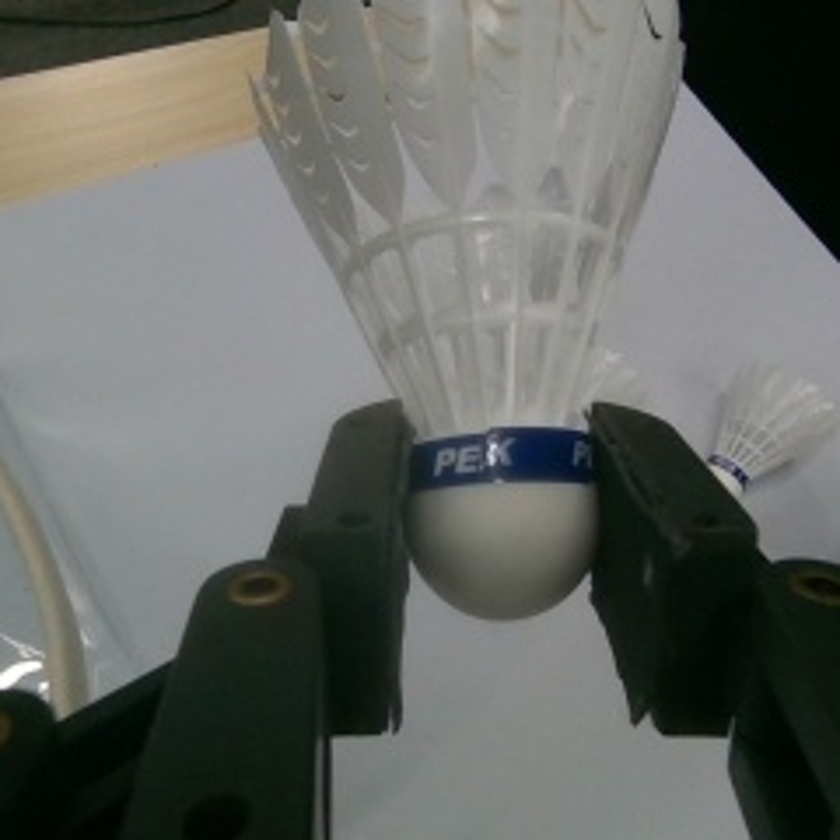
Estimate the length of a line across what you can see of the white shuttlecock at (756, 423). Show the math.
Real size ≈ 4.8 cm
Edge pixels: (725, 393), (790, 457)
Size in the image = √((790 − 725)² + (457 − 393)²) = 91 px
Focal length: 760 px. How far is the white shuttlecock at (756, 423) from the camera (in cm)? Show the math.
Depth = focal length × real size / size in the image = 760 × 4.8 / 91 = 40.1 cm
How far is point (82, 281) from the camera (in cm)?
37.3
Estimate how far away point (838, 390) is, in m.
0.489
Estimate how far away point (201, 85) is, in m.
0.476
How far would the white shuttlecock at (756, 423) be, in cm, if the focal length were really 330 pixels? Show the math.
Depth = focal length × real size / size in the image = 330 × 4.8 / 91 = 17.4 cm
